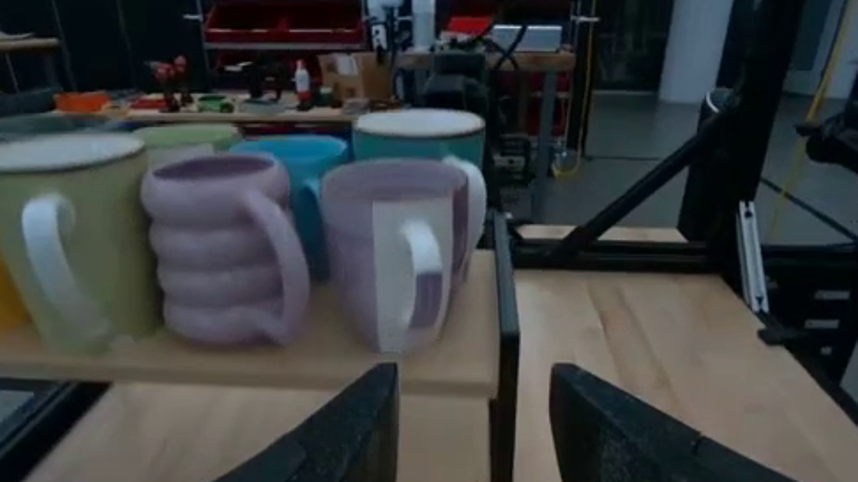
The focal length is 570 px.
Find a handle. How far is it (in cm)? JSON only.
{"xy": [50, 212], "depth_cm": 28.9}
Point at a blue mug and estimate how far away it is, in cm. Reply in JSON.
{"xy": [306, 163], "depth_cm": 39.3}
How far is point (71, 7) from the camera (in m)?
4.214
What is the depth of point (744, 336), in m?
0.659
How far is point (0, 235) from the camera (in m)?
0.312
